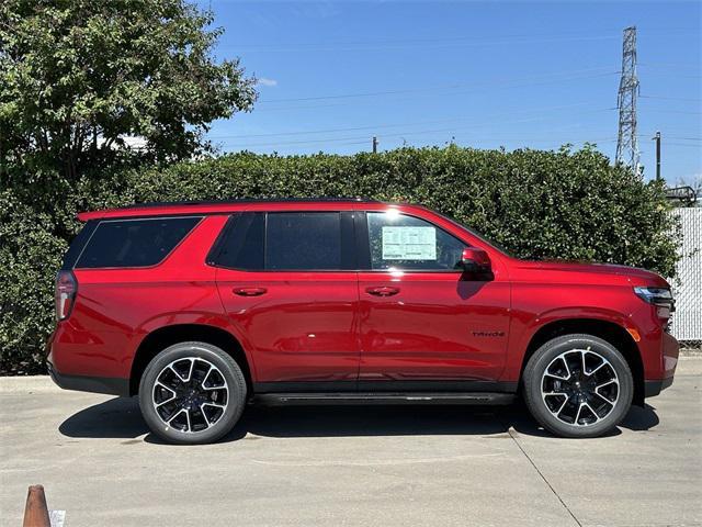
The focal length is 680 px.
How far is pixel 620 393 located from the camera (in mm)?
5387

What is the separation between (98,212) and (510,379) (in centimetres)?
368

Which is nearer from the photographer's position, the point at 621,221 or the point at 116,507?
the point at 116,507

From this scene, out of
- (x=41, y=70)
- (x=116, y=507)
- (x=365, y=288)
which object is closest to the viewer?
(x=116, y=507)

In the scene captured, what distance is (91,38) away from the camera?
7875mm

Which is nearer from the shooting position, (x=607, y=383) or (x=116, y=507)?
(x=116, y=507)

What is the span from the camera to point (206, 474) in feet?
15.7

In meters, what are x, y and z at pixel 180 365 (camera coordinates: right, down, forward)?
(-1.37, 0.81, 5.45)

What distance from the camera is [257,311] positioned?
5348 mm

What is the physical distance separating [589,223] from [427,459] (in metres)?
4.08

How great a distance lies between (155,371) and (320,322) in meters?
1.38

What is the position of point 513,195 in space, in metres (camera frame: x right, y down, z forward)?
(1.89, -0.78, 7.89)

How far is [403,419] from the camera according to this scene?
245 inches

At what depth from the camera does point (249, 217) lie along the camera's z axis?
565 centimetres

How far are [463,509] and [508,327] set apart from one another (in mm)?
1699

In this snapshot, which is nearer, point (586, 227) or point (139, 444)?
point (139, 444)

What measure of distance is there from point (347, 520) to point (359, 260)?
7.04 ft

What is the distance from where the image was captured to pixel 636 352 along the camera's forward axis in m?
5.45

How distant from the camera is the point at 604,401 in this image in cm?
544

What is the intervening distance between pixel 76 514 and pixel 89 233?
94.7 inches

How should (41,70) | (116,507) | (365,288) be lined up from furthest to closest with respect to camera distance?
(41,70), (365,288), (116,507)

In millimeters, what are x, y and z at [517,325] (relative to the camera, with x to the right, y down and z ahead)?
(1304, 486, 5340)

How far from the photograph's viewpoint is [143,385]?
5398mm
